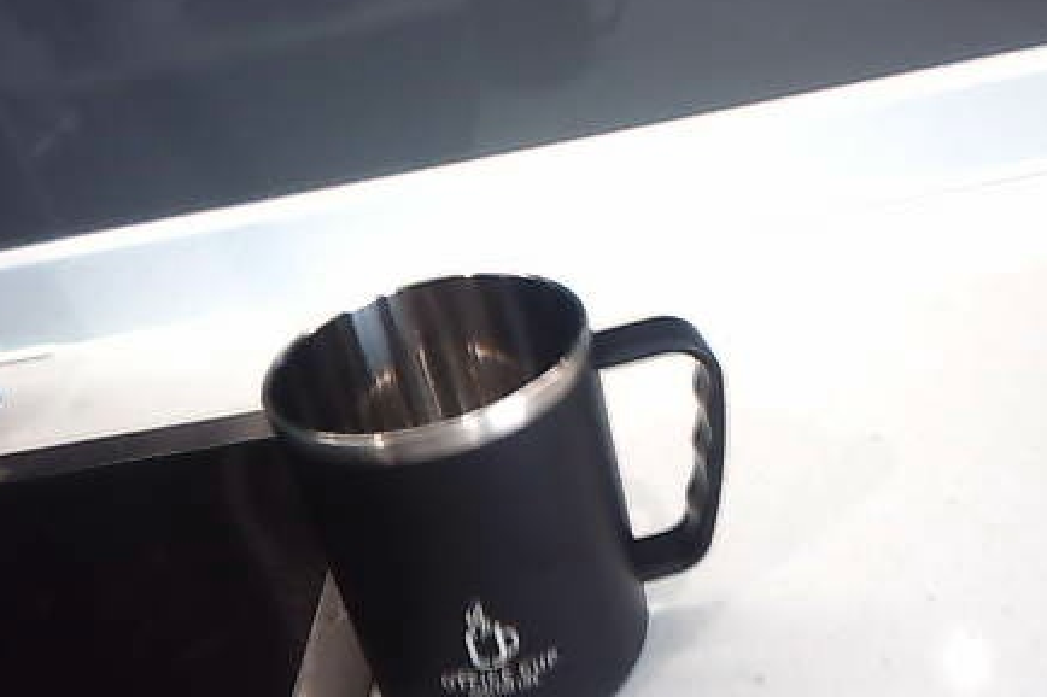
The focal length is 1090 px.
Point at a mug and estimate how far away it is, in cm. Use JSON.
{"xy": [474, 510], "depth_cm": 25.5}
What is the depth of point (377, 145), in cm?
55.3
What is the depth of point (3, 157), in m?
0.553
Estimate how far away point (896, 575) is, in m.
0.332
